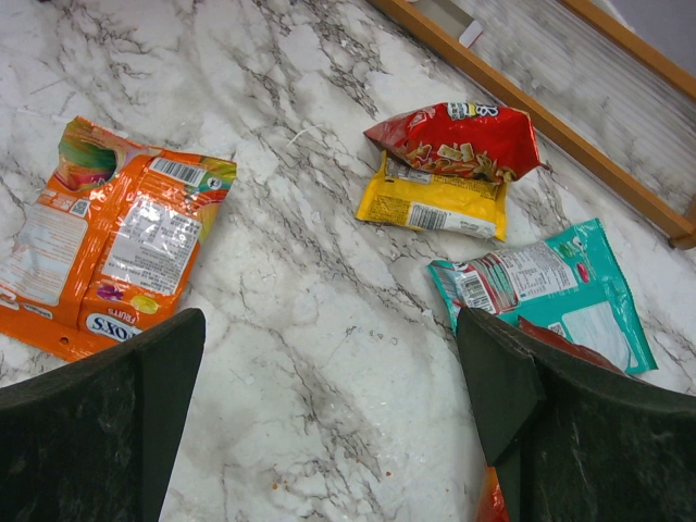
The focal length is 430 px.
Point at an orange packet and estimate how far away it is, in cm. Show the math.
Location: (109, 240)
Edges: (57, 356), (149, 147)
Size in pixels = √((149 - 57)² + (356 - 147)²) = 228 px
True size ≈ 16.3 cm
Distance from the camera = focal length × true size / size in pixels = 430 × 16.3 / 228 = 30.7 cm
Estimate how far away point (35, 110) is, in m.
0.352
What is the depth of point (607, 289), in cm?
35.6
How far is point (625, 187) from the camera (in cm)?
39.5
